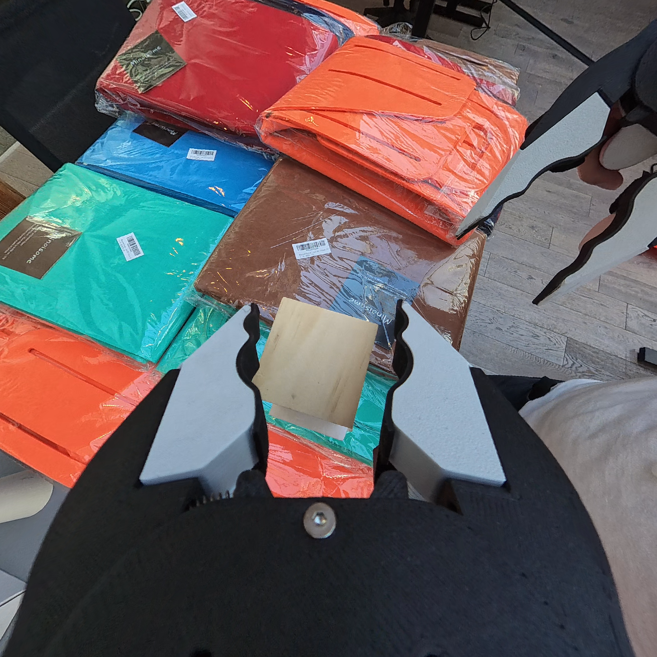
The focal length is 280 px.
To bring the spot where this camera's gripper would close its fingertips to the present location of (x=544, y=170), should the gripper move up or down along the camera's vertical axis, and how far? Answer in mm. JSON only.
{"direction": "up", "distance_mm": 89}

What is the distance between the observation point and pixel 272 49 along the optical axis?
0.49 metres

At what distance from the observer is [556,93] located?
6.507 ft

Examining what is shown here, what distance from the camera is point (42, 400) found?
381 mm

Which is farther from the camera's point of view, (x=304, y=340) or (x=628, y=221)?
(x=628, y=221)

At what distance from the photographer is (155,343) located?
373mm

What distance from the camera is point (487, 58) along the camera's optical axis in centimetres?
65.2

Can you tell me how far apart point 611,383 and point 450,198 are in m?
0.30

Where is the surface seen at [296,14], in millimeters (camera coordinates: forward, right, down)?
(508, -59, -580)

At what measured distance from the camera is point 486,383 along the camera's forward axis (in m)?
0.08

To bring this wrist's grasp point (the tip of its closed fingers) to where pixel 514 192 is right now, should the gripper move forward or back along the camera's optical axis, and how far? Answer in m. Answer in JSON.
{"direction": "forward", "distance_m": 0.037}

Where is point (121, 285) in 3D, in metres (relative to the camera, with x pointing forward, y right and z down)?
(0.394, -0.296, -0.061)

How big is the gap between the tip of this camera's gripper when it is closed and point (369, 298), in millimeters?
210

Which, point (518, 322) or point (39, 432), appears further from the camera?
point (518, 322)

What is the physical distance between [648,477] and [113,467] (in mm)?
349

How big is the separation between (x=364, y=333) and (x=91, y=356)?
17.82 inches

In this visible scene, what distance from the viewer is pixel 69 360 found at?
40.0cm

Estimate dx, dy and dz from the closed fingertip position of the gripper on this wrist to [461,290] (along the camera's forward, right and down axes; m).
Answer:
(0.226, 0.183, -0.038)

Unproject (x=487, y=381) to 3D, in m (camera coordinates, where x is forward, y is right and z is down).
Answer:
(0.085, 0.049, 0.016)

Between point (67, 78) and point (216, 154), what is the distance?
54.3 centimetres

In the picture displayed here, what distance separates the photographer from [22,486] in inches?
18.52

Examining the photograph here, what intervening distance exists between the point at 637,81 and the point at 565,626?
0.25 metres

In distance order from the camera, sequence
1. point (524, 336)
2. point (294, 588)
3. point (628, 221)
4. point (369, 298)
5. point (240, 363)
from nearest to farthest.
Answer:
point (294, 588) → point (240, 363) → point (628, 221) → point (369, 298) → point (524, 336)

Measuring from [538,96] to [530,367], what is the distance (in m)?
2.00

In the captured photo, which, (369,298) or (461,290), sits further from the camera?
(461,290)

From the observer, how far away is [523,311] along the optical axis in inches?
57.12

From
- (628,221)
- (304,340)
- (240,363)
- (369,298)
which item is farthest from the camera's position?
(369,298)
